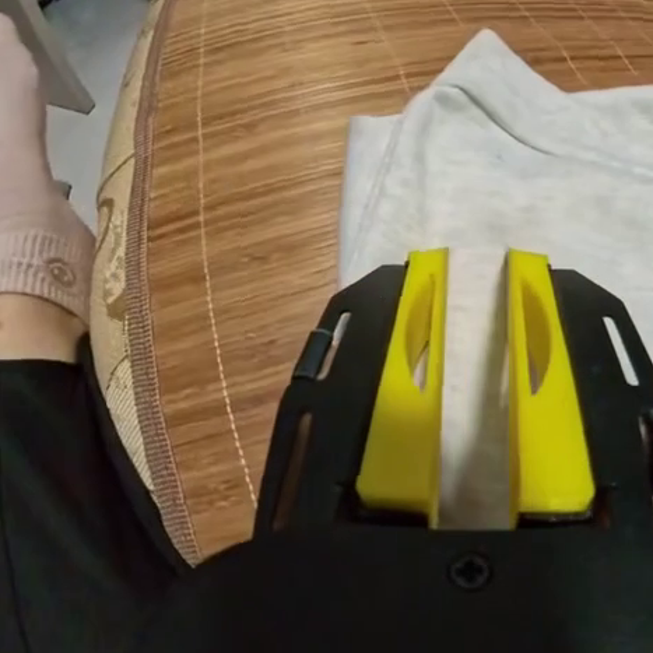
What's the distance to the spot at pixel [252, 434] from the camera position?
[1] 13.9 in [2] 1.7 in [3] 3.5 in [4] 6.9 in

4

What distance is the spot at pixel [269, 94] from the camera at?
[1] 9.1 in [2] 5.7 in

1

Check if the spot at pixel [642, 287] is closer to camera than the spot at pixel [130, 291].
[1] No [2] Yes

2

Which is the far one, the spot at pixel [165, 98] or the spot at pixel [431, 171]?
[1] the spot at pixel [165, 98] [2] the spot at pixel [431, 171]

1

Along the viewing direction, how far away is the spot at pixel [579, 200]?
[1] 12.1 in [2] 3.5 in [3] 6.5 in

3

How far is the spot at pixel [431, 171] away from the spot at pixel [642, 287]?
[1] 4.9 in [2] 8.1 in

1

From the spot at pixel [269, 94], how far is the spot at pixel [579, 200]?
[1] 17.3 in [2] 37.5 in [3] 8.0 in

3

